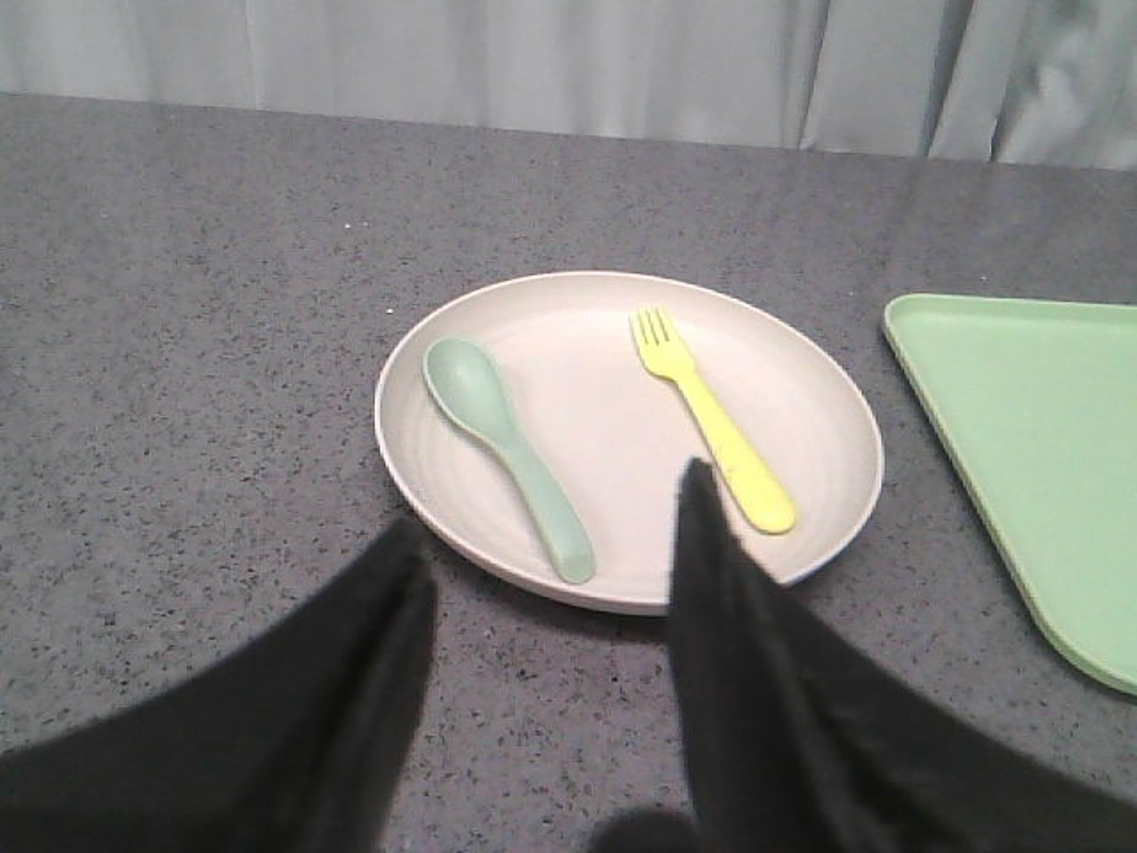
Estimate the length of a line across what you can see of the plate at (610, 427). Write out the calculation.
True size ≈ 21.6 cm
Edges: (379, 443), (880, 443)
Size in pixels = 880 - 379 = 501 px
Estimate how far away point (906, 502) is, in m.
0.398
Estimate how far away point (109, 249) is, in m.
0.513
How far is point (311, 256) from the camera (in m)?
0.525
